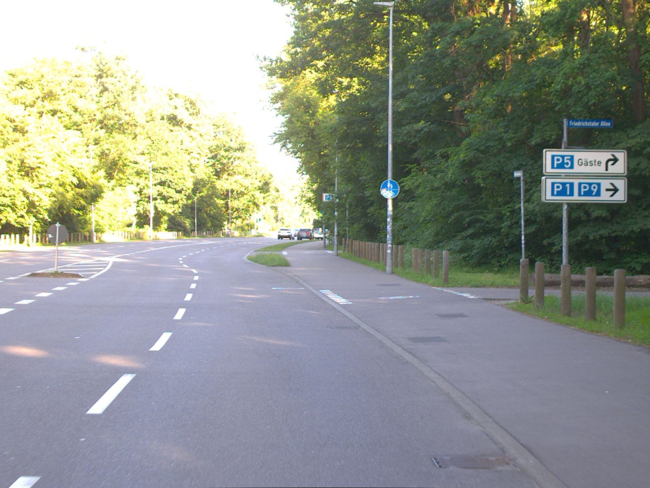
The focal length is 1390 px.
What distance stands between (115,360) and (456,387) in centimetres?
449

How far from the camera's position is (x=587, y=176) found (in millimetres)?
24819

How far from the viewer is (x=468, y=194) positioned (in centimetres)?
4660

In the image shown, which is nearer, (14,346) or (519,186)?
(14,346)

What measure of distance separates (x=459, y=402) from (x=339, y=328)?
31.5ft

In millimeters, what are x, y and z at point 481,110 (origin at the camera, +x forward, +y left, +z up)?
(46969, -5277, 4475)

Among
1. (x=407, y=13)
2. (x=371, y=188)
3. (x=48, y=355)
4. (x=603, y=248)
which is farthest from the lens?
(x=371, y=188)

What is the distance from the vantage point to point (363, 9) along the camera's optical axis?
55467 millimetres

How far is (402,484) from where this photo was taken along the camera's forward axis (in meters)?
8.58

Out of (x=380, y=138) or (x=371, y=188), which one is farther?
(x=371, y=188)

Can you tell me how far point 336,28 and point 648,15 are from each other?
16784mm

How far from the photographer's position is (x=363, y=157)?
6095 cm

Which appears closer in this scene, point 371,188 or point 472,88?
point 472,88

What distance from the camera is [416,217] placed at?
54.6 meters

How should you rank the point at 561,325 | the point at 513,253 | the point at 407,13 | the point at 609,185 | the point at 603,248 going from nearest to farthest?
the point at 561,325, the point at 609,185, the point at 603,248, the point at 513,253, the point at 407,13

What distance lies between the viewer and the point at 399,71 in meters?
58.6

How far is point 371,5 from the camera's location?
5550cm

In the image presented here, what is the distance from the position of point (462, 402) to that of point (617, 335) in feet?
24.0

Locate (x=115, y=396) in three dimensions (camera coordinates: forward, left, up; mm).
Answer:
(12833, 1934, -1399)

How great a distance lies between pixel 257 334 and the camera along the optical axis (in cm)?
2069

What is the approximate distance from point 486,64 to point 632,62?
5.22m

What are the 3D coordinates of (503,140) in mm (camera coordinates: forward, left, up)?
(42189, -5408, 3127)

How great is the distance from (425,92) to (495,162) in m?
9.90
